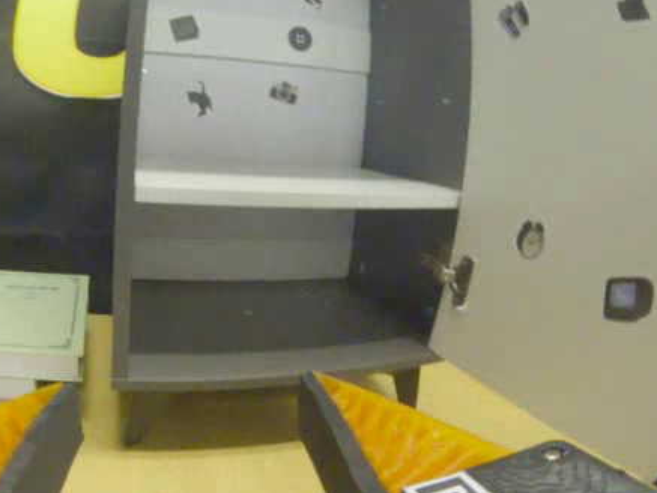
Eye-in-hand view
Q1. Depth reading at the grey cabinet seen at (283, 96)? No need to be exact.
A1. 706 mm

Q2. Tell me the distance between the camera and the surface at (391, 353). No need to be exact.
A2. 557 mm

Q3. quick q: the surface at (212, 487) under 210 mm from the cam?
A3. nope

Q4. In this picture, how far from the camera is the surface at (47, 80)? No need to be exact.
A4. 686 mm

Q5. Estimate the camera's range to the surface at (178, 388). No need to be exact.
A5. 449 mm

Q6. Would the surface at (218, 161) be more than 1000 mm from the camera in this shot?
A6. nope

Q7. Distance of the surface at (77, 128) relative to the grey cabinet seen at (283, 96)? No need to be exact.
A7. 380 mm

